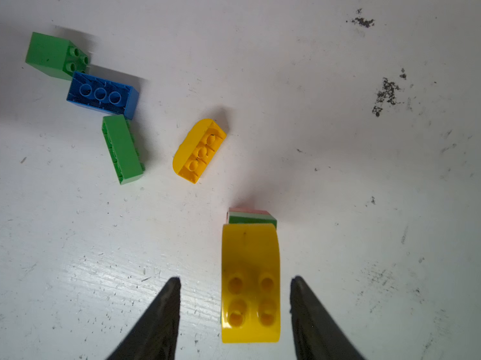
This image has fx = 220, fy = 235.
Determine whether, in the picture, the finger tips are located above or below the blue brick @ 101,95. below
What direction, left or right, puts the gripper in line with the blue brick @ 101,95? left
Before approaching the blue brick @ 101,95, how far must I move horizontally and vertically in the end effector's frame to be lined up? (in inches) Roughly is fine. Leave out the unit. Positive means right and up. [-6, 2]
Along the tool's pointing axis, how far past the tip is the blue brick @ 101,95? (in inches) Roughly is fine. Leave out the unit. 7
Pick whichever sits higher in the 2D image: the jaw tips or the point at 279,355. the jaw tips
